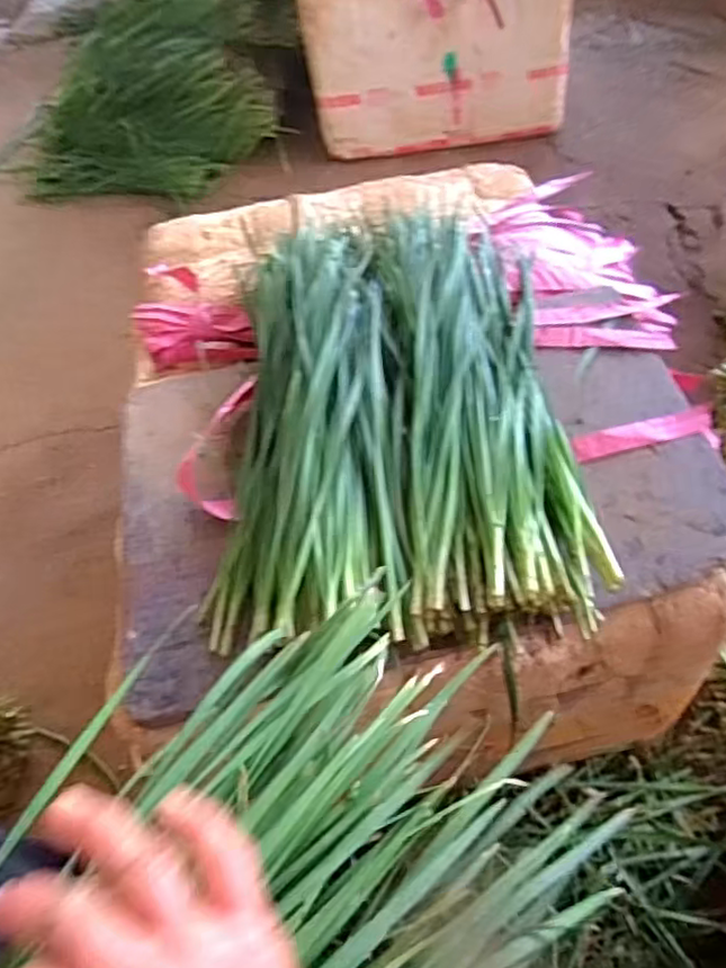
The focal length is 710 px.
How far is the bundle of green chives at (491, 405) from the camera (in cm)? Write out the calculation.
Edge pixels: (442, 216), (480, 635)
Actual size ≈ 31.9 cm
Size in pixels = √((480 - 442)² + (635 - 216)²) = 421 px
Distance = focal length × actual size / size in pixels = 710 × 31.9 / 421 = 53.8 cm
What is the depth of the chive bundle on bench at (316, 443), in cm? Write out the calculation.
Edge pixels: (284, 240), (310, 627)
Actual size ≈ 29.2 cm
Size in pixels = √((310 - 284)² + (627 - 240)²) = 388 px
Distance = focal length × actual size / size in pixels = 710 × 29.2 / 388 = 53.4 cm
